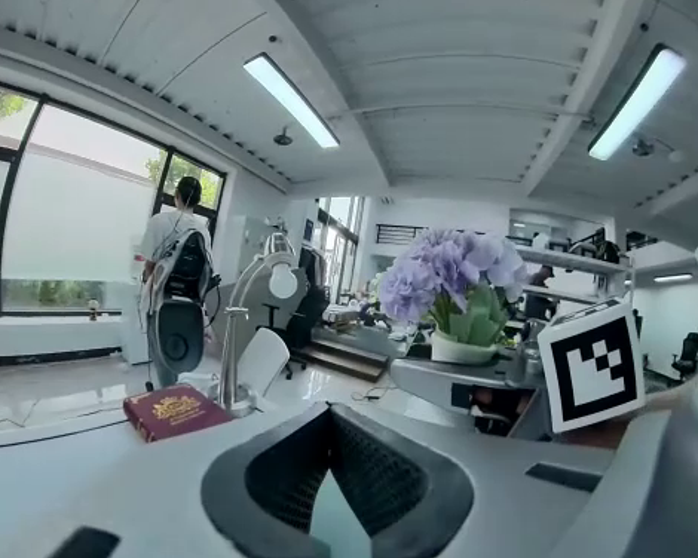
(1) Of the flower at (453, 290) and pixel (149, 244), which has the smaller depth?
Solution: flower at (453, 290)
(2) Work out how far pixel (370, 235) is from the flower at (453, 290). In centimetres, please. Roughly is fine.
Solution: 418
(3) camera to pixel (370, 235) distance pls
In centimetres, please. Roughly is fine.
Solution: 423
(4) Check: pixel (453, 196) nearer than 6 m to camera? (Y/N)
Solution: Y.
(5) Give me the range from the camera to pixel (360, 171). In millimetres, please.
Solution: 3324
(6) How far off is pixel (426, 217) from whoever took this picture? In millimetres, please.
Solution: 3899
